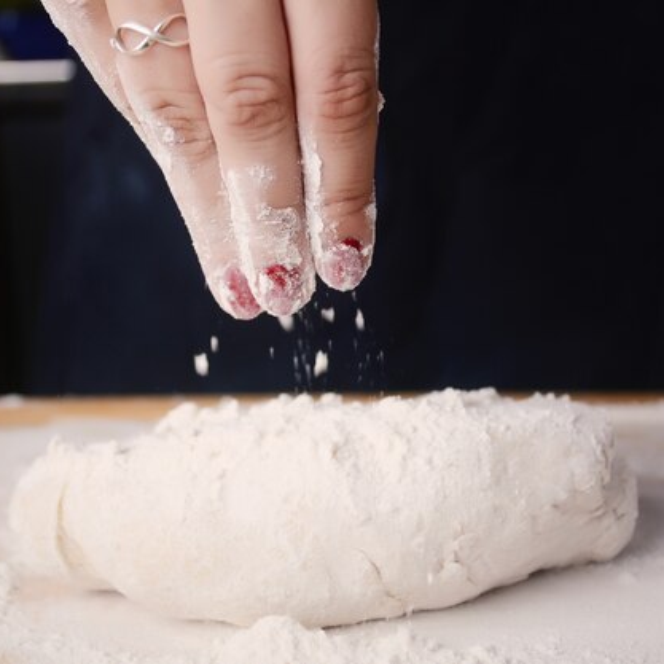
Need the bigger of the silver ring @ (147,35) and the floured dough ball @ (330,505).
The floured dough ball
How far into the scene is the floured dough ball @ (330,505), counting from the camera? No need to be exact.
About 383 millimetres
